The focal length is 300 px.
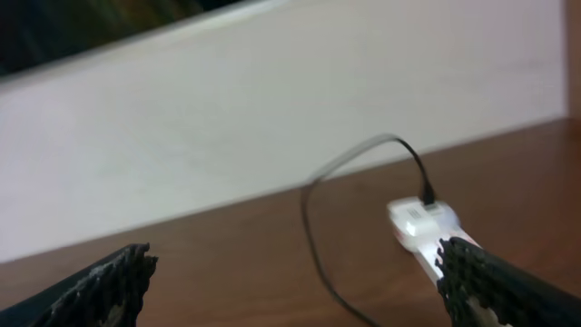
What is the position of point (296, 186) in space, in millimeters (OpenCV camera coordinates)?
(19, 53, 638)

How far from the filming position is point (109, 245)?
2.060 ft

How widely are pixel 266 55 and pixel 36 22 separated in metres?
0.442

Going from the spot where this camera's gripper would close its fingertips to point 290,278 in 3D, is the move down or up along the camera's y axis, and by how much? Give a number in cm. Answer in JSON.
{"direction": "down", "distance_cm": 12.0}

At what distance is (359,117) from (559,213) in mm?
345

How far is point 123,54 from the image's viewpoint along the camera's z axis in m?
0.550

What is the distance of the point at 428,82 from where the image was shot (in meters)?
0.587

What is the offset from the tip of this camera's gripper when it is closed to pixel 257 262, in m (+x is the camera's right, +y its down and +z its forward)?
(-0.045, 0.116, 0.346)

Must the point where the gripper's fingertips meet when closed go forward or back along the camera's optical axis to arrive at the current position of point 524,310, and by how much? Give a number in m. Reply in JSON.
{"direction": "back", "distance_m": 0.034}

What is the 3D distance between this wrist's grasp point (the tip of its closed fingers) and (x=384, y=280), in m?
0.294

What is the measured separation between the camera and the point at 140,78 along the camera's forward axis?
0.565 meters

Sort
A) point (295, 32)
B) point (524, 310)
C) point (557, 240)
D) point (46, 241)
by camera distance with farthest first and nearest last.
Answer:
point (46, 241) → point (295, 32) → point (557, 240) → point (524, 310)

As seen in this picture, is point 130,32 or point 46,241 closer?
point 130,32

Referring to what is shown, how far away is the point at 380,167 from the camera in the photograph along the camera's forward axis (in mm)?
609

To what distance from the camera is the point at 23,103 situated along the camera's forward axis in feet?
1.884

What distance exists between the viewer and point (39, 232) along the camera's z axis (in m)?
0.670

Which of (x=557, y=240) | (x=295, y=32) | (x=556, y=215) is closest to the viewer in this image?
(x=557, y=240)

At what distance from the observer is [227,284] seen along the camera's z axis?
1.363 feet

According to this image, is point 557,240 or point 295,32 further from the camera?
point 295,32

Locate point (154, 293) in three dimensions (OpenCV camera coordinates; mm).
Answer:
(-201, 199, 441)

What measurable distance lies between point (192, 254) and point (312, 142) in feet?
1.039

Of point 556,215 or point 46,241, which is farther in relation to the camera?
point 46,241

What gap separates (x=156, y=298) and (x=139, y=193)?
0.284 meters

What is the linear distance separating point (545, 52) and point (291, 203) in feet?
1.911

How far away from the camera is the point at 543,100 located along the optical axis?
608 mm

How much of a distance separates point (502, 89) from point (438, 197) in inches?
12.46

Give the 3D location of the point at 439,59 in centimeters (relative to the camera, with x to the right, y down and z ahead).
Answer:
(29.8, -20.1, 57.3)
